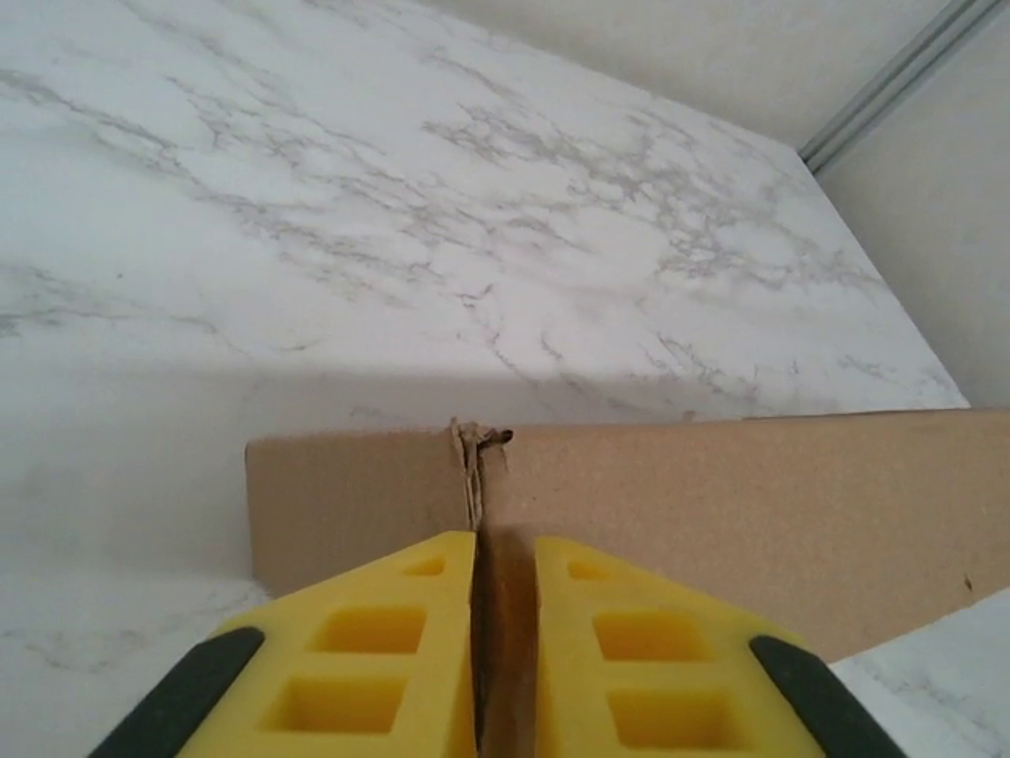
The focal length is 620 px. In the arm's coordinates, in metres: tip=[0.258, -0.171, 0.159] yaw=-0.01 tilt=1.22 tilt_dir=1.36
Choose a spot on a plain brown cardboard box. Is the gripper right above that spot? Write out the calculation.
Plain brown cardboard box: at (854, 529)
Where the gripper would land: (509, 569)
Error right in the image ≈ 0.096 m
Error up in the image ≈ 0.027 m
Image right, in the arm's axes = (cos(yaw), sin(yaw)) = (cos(-0.01), sin(-0.01)) = (1.000, -0.010)
Image up, in the arm's axes = (-sin(yaw), cos(yaw)) = (0.010, 1.000)
Move = error right × image right + error up × image up = 0.096 × (1.000, -0.010) + 0.027 × (0.010, 1.000) = (0.096, 0.026) m
New position = tip + move = (0.258, -0.171) + (0.096, 0.026) = (0.354, -0.145) m
Length of the move = √(0.096² + 0.026²) = 0.099 m
Lined up (within 0.02 m)? 0.099 ≥ 0.02, so no
